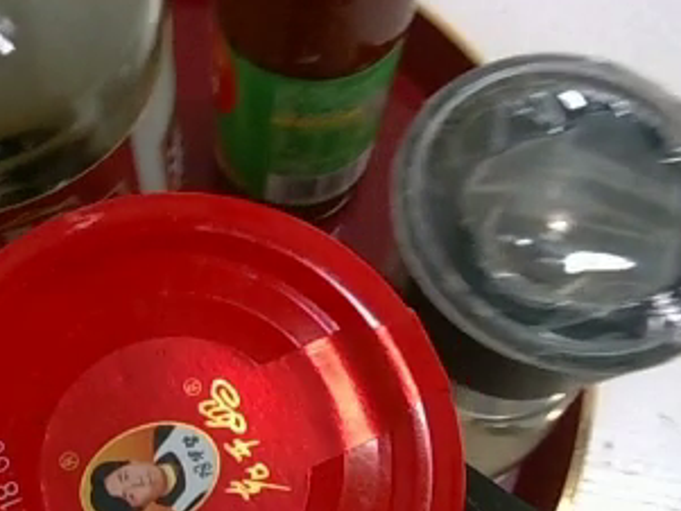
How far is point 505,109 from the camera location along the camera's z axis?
6.65 inches

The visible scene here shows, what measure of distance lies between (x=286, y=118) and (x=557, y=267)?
107 millimetres

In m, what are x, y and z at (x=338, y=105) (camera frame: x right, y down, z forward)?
(-0.001, -0.039, 0.240)

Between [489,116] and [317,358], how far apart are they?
8.1 centimetres

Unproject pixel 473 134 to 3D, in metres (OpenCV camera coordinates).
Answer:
(0.023, -0.021, 0.166)

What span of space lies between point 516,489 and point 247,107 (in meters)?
0.137

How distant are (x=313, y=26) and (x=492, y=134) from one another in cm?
6.5

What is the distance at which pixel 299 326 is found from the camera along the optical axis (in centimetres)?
10.2

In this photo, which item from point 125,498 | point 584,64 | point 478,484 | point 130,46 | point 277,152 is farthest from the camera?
point 277,152

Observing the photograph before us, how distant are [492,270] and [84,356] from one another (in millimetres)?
80

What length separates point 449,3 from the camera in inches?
13.91

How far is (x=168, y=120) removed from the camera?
0.499ft

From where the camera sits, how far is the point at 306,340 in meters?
0.102

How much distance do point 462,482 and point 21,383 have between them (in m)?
0.051

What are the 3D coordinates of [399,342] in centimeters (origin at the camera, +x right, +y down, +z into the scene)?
(0.6, 1.0, 10.2)

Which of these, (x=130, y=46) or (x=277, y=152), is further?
(x=277, y=152)

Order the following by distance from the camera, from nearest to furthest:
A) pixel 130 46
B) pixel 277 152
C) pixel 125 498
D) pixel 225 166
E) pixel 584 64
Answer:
pixel 125 498 < pixel 130 46 < pixel 584 64 < pixel 277 152 < pixel 225 166

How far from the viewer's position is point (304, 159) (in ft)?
0.858

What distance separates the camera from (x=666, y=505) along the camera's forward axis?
0.279 metres

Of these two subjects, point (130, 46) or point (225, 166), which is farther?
point (225, 166)

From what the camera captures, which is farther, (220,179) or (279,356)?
(220,179)

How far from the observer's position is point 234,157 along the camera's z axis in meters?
0.274

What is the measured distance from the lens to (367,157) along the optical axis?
0.288 meters
